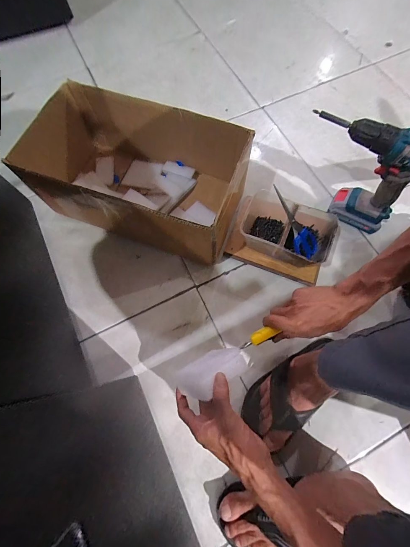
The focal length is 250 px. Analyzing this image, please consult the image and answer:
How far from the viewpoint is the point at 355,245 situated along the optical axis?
22.30 inches

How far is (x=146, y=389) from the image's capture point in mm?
491

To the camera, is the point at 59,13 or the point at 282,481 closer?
the point at 282,481

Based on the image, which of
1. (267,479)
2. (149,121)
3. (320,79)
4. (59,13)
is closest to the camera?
(267,479)

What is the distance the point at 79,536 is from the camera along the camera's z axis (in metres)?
0.191

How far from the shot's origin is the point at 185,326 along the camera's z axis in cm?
52.5

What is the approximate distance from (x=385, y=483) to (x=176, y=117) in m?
0.749

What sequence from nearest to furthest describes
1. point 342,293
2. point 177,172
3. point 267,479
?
1. point 267,479
2. point 342,293
3. point 177,172

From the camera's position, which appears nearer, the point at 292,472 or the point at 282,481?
the point at 282,481

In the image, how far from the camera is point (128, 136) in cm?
59.6

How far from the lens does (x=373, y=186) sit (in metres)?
0.616

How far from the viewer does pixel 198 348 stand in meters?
0.510

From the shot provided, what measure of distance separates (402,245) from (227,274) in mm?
313

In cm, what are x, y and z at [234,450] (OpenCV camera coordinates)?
(3.6, 21.1, 31.4)

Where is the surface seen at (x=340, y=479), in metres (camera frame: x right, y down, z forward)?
(0.192, 0.290, 0.372)

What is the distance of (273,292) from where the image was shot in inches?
21.27

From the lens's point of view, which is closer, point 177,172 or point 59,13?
point 177,172

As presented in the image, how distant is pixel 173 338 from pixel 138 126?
18.49 inches

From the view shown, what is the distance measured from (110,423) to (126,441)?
3.9cm

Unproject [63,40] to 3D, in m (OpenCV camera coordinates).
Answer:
(-0.498, -0.820, 0.863)

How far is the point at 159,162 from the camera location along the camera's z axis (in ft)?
2.130

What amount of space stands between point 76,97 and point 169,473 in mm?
748

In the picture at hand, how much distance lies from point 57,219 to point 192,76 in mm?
577
